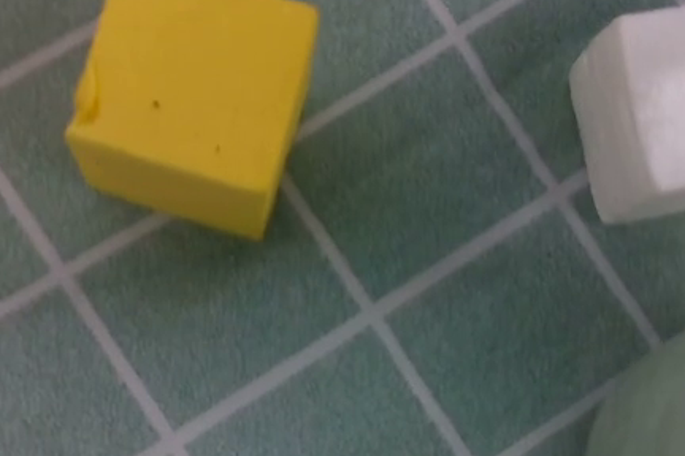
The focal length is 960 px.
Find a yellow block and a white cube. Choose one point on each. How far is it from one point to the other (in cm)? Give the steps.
Yellow block: pixel (194, 83), depth ≈ 17.7 cm
White cube: pixel (681, 91), depth ≈ 19.0 cm
Difference across the image ≈ 9.3 cm
Depth difference = 19.0 − 17.7 = 1.3 cm
Straight-line distance = √(difference across the image² + depth difference²) = √(9.3² + 1.3²) = 9.4 cm
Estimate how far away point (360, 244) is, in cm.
21.4
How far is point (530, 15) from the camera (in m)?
0.228
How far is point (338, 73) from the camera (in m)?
0.220
